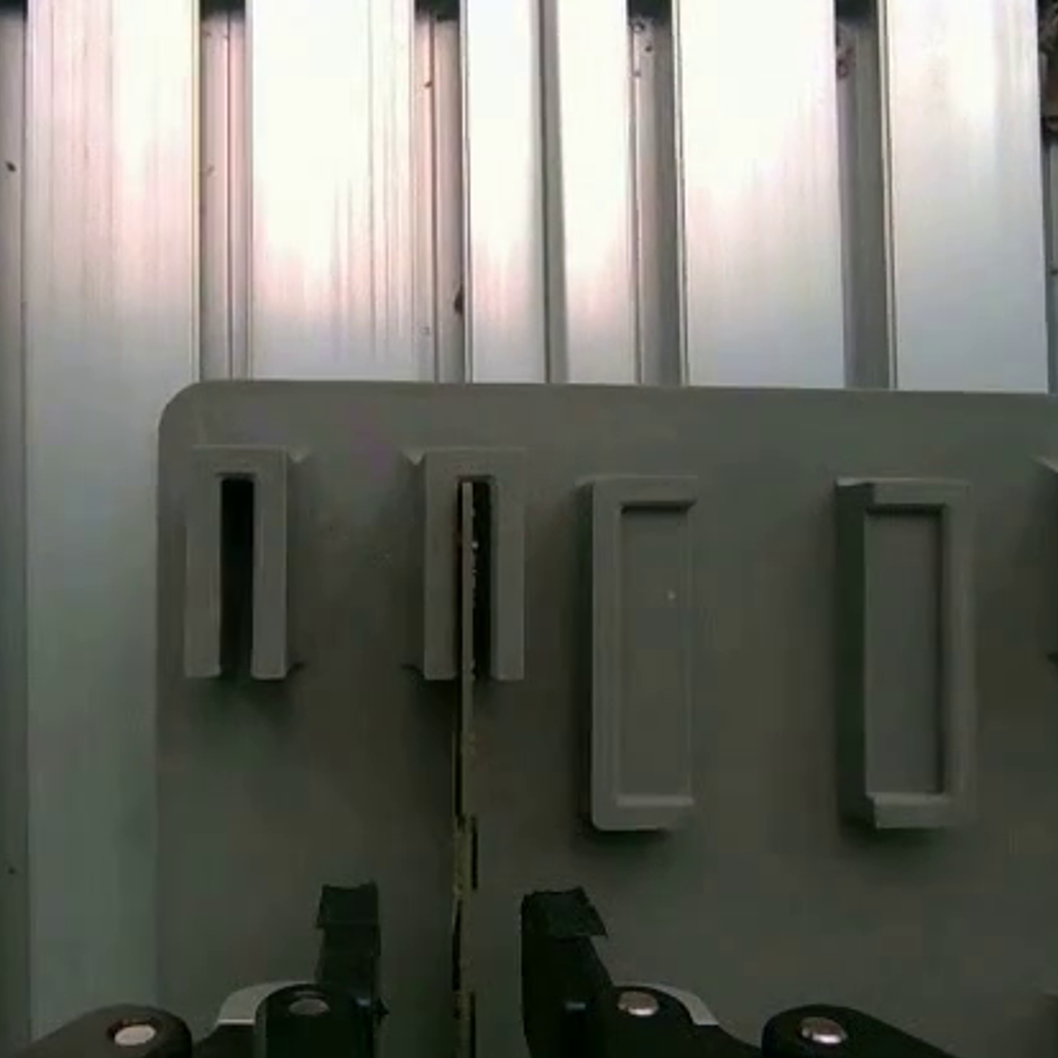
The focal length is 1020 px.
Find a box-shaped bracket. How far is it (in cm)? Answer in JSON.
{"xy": [905, 629], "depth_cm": 17.1}
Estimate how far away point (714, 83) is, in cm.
18.8
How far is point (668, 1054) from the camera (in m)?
0.099
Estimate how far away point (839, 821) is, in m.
0.178
